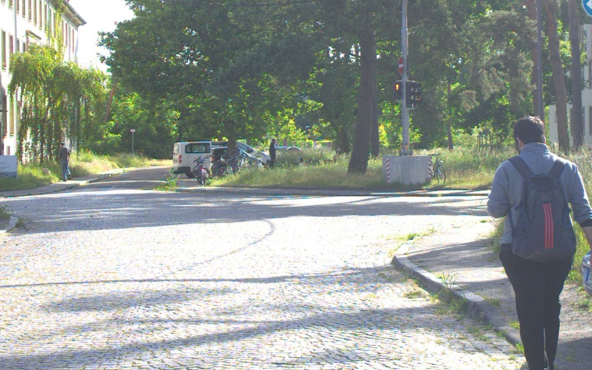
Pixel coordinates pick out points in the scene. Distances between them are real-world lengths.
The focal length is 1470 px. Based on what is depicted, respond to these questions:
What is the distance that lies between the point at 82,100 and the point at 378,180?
32209 millimetres

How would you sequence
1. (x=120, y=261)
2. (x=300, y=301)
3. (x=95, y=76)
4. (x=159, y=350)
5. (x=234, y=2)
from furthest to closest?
(x=95, y=76) > (x=234, y=2) > (x=120, y=261) > (x=300, y=301) > (x=159, y=350)

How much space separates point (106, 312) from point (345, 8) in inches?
1542

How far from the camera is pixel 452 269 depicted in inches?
672

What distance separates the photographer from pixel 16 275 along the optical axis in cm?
1756

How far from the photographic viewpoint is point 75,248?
73.4 ft

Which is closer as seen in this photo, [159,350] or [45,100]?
[159,350]

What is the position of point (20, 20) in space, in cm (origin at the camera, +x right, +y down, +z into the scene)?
(-1487, -878, 7910)

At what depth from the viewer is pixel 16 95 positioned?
76826mm

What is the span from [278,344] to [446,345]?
133cm

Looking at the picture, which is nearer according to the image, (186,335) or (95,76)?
(186,335)

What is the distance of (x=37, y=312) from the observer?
13402 mm

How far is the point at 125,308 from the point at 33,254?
7.96 metres

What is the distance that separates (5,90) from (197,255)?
55.2m

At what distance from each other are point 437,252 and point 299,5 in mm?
35252

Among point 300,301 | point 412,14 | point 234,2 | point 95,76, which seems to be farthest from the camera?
point 95,76

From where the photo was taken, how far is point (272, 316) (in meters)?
13.2

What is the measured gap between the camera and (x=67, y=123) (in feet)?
255

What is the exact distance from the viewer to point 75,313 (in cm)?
1333

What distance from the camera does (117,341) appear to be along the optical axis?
447 inches

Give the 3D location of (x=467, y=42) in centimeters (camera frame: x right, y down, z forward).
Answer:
(645, -534, 5549)

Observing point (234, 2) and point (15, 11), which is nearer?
point (234, 2)

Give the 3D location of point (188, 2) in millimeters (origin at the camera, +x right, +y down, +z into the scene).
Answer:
(-4742, -7998, 64864)
